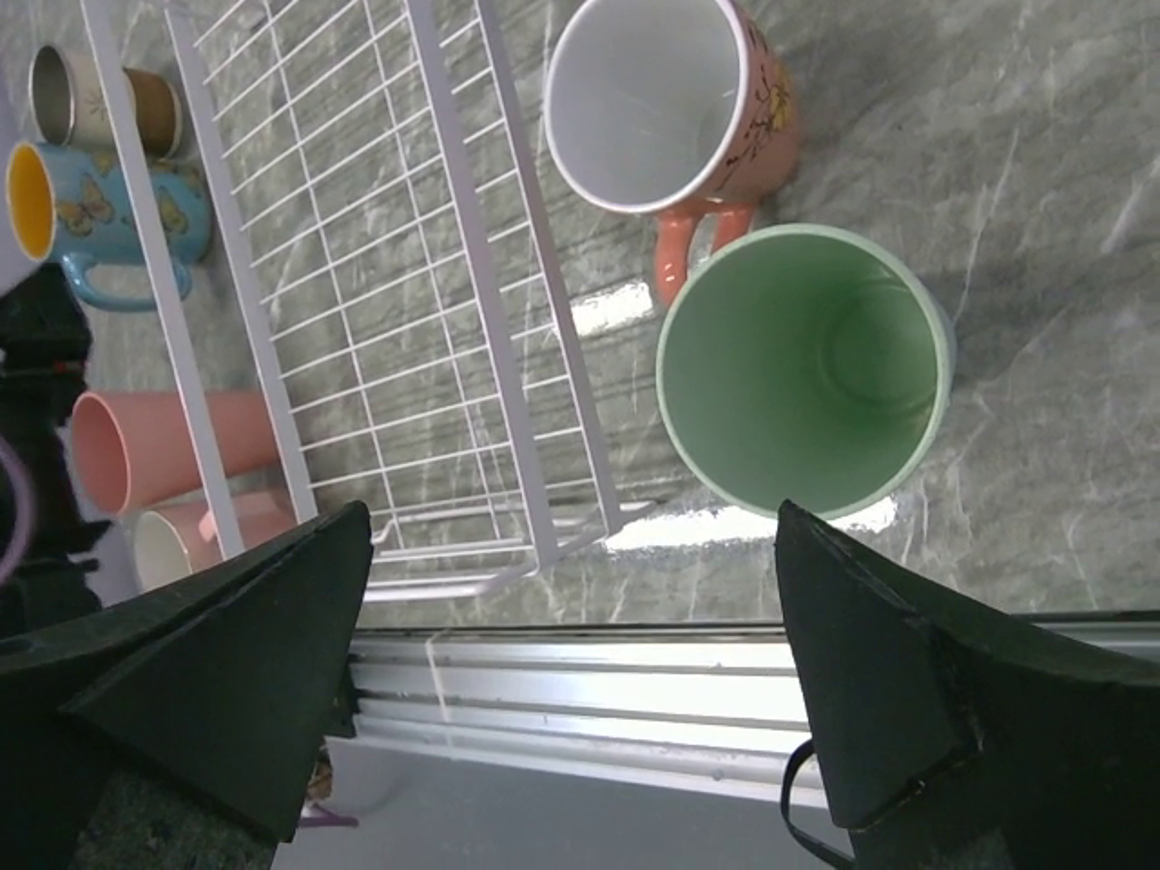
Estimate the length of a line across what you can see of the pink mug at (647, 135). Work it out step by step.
Physical size ≈ 8.1 cm
Edges: (577, 192), (765, 42)
Apparent size = √((765 − 577)² + (192 − 42)²) = 241 px
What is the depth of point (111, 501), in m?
0.499
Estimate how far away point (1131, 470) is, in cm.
27.0
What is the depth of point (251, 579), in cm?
10.1
